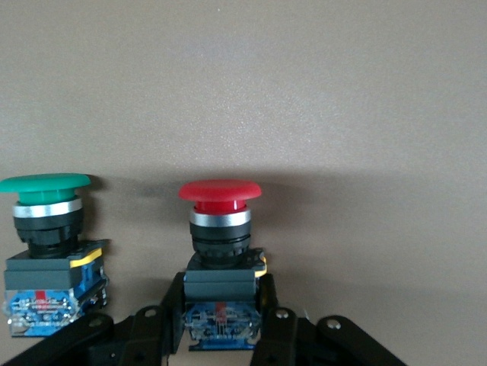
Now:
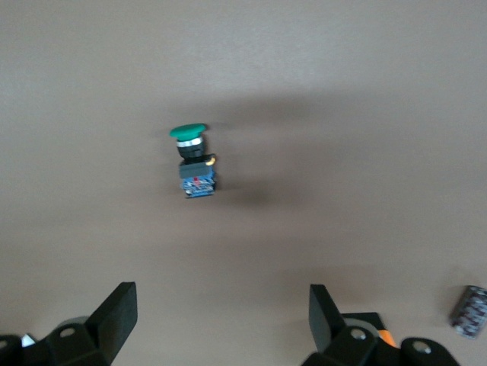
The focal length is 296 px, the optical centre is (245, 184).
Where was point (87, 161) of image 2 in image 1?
out of view
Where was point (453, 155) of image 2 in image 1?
out of view
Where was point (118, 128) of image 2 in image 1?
out of view
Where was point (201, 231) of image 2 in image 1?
out of view
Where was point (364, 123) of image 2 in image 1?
[422, 222]
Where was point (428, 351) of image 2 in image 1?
on the gripper
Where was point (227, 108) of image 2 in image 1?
[147, 152]
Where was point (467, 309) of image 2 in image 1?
out of view
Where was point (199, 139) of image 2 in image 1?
[65, 206]
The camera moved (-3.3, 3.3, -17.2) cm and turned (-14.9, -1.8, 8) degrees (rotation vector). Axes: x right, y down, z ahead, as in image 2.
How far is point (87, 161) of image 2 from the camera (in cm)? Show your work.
Match in image 1: out of view, so can't triangulate
Estimated depth ≈ 35.4 cm
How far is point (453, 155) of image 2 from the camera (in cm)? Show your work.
Match in image 1: out of view, so can't triangulate
Estimated depth ≈ 32.6 cm
